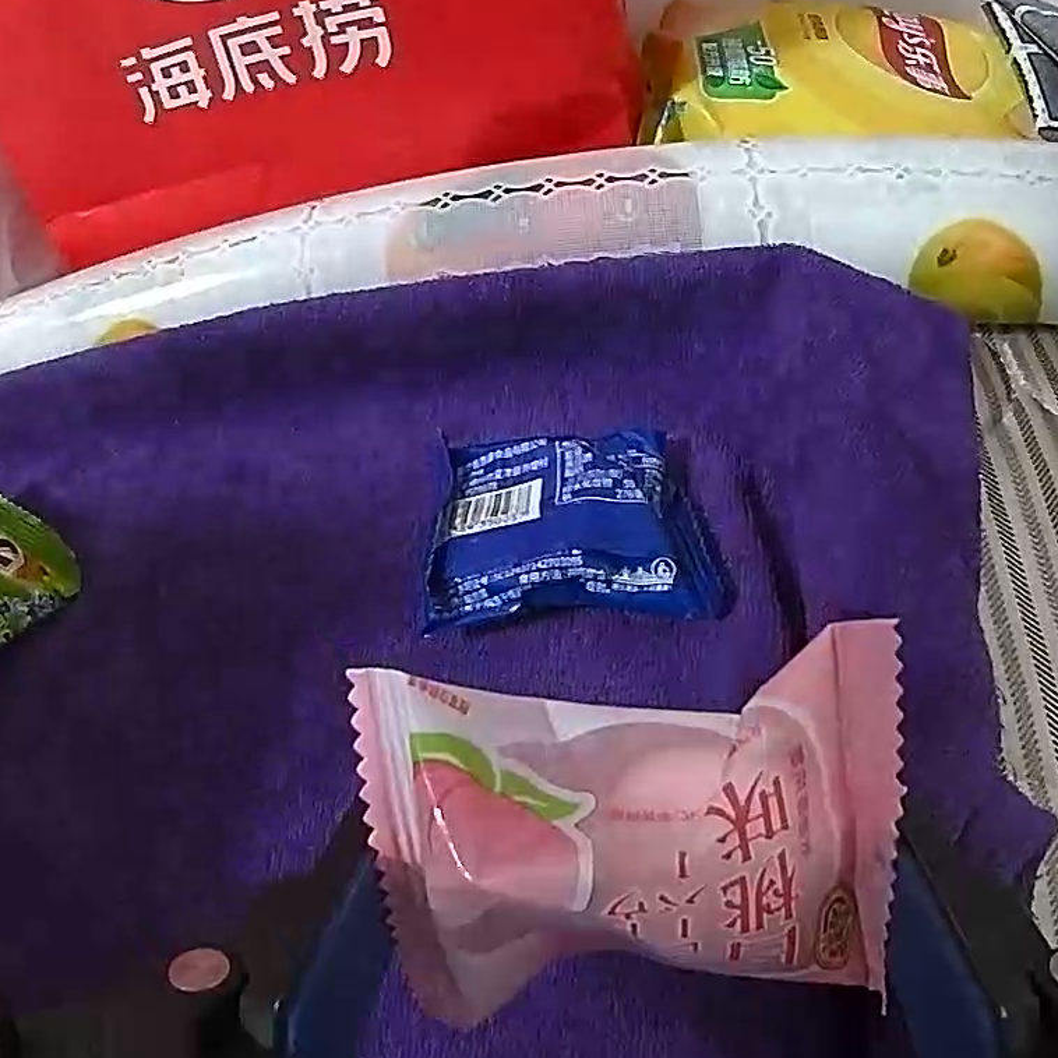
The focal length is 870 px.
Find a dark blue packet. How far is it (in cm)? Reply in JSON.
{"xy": [572, 531], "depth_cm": 17.7}
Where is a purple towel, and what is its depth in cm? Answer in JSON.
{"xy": [201, 476], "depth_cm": 21.9}
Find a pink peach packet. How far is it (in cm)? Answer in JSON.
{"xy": [648, 838], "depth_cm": 9.4}
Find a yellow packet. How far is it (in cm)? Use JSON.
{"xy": [831, 69], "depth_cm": 24.8}
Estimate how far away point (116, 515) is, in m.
0.215
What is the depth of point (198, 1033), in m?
0.061
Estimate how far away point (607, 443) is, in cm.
20.1
